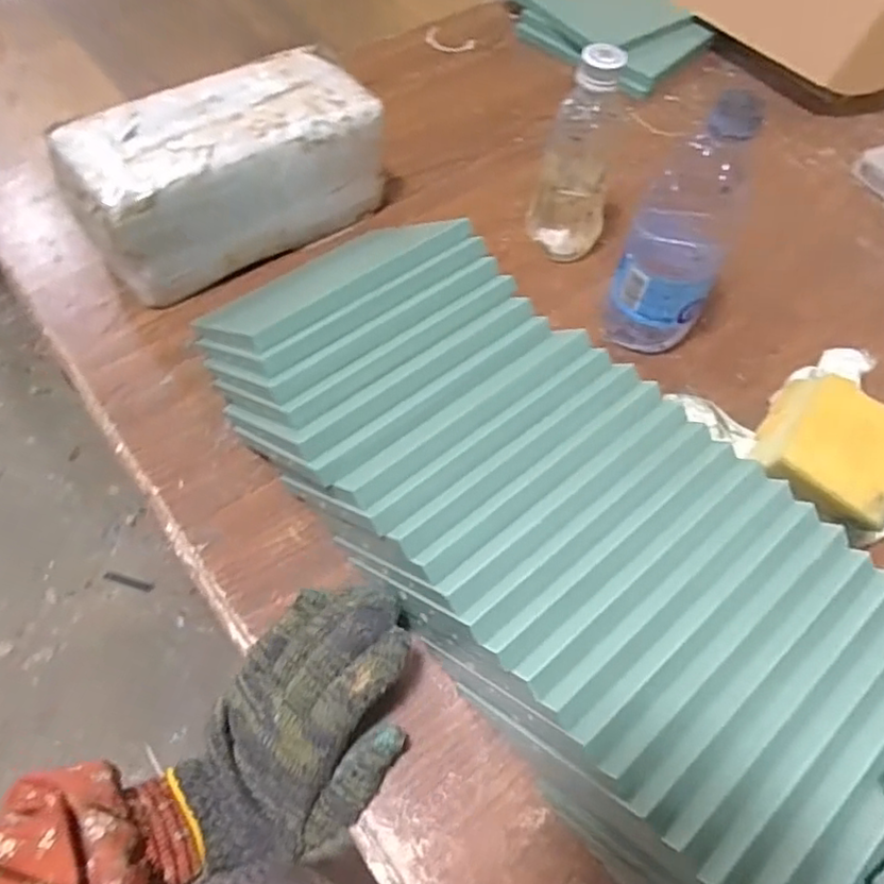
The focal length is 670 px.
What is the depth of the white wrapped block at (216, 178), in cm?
53.0
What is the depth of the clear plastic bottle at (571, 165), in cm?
53.0
